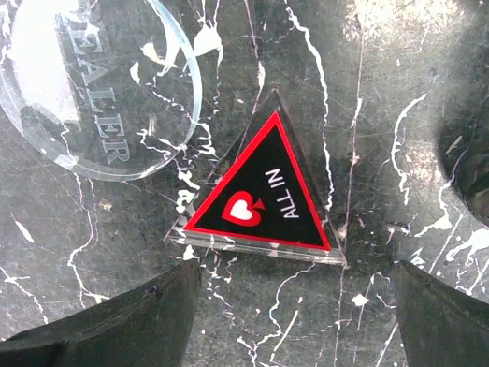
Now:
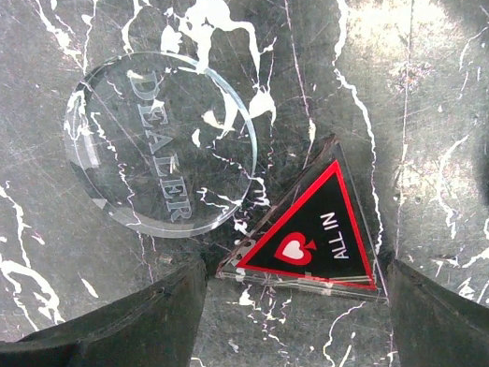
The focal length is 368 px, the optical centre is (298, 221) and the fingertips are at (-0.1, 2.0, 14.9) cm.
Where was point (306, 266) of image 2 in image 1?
[255, 227]
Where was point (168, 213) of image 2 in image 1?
[105, 155]
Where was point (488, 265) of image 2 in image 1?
[440, 236]
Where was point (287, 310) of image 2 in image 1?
[233, 269]
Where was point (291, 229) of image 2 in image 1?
[237, 186]
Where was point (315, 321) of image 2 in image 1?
[261, 283]
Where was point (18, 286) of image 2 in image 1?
out of view
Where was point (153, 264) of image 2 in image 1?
[92, 210]
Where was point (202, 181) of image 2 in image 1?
[142, 121]
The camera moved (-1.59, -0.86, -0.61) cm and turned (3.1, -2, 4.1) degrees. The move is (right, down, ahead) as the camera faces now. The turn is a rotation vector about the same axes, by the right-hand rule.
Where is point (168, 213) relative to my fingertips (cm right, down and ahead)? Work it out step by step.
In image 1: (105, 155)
Lens distortion: small
Corrected for the turn = (105, 155) rotated by (-3.1, 2, -4.1) degrees = (119, 189)
Shift in x = 119 - 168 = -49 px
Pixels from centre = 119 - 298 = -179 px
Depth = (focal length * move right - pixels from centre * move ahead) / shift = (368 * (-1.59) - (-179) * (-0.61)) / (-49) = (-585.12 - 109.19) / (-49) = -694.31 / (-49) = 14.2 cm
Right of the camera = (x - centre x) * depth / focal length = (168 - 298) * 14.2 / 368 = -5.0 cm
Down from the camera = (y - centre y) * depth / focal length = (213 - 221) * 14.2 / 368 = -0.3 cm
From the fingertips = (right, down, depth) - fingertips = (-5.0, -0.3, 14.2) - (-0.1, 2.0, 14.9) = (-4.9, -2.3, -0.7) cm
Is that point where the fingertips would close? no
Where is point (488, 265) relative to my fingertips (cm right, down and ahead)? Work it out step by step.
In image 1: (440, 236)
Lens distortion: small
Corrected for the turn = (440, 236) rotated by (-3.1, 2, -4.1) degrees = (457, 245)
Shift in x = 457 - 488 = -31 px
Pixels from centre = 457 - 298 = 159 px
Depth = (focal length * move right - pixels from centre * move ahead) / shift = (368 * (-1.59) - 159 * (-0.61)) / (-31) = (-585.12 - (-96.99)) / (-31) = -488.13 / (-31) = 15.7 cm
Right of the camera = (x - centre x) * depth / focal length = (488 - 298) * 15.7 / 368 = 8.1 cm
Down from the camera = (y - centre y) * depth / focal length = (265 - 221) * 15.7 / 368 = 1.9 cm
From the fingertips = (right, down, depth) - fingertips = (8.1, 1.9, 15.7) - (-0.1, 2.0, 14.9) = (8.2, -0.1, 0.8) cm
Is that point where the fingertips would close? no
